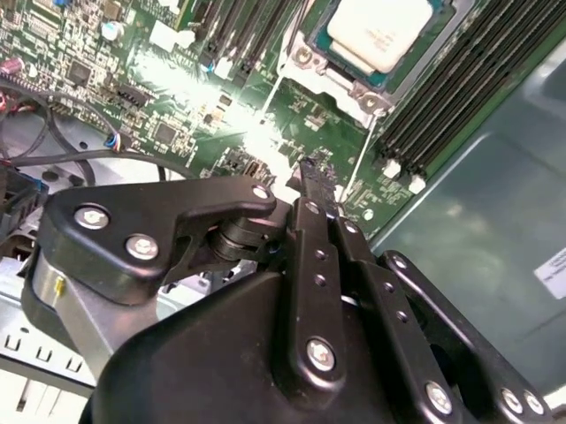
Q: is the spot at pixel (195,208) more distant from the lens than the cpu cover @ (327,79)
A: no
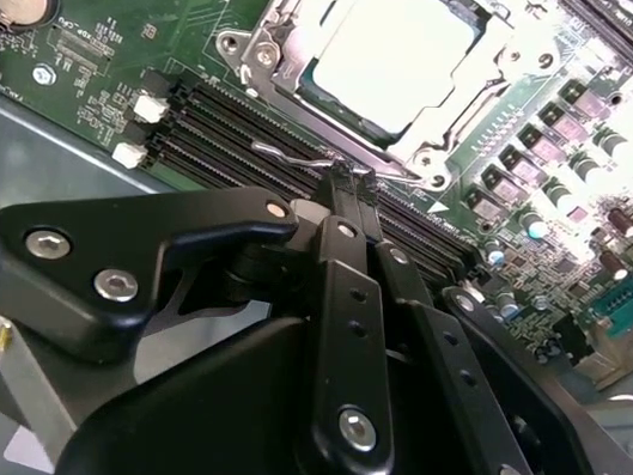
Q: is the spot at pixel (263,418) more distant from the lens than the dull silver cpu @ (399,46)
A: no
